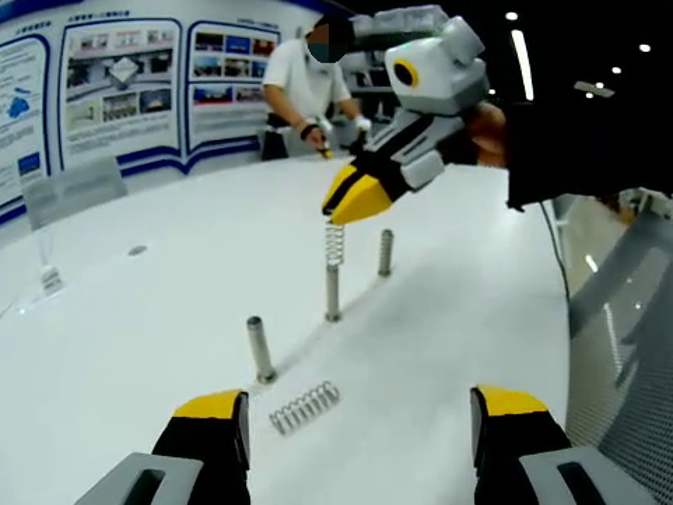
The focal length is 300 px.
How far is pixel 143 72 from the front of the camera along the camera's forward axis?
1464 mm

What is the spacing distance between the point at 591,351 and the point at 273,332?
34.0cm

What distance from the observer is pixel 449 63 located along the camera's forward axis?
0.589 feet

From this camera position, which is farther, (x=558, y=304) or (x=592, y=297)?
(x=558, y=304)

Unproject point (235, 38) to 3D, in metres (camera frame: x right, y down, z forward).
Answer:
(-0.877, -1.788, 1.912)

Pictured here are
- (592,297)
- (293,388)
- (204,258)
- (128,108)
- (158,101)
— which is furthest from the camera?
(158,101)

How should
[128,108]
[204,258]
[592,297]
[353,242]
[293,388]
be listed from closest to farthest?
[293,388], [592,297], [204,258], [353,242], [128,108]

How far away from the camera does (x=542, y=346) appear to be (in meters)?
0.23

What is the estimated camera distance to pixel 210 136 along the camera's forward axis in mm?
2126

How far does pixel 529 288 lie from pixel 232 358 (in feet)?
1.18

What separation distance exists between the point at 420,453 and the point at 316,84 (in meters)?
1.61

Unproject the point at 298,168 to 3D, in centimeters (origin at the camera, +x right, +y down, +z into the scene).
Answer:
(-14.6, -31.9, 109.5)

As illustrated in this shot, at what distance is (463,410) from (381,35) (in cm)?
284.6

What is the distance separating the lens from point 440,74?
0.18 meters

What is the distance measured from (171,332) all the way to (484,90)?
0.36 meters

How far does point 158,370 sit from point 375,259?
30.1 cm

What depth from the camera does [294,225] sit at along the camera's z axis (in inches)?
20.56

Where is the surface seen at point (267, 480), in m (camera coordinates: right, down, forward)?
(-0.044, 0.138, 0.137)

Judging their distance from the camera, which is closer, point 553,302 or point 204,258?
point 553,302

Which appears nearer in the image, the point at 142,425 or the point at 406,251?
the point at 142,425

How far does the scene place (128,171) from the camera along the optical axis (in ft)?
5.46

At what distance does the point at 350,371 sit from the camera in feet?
0.74

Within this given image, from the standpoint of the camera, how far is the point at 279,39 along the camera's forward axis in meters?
2.23
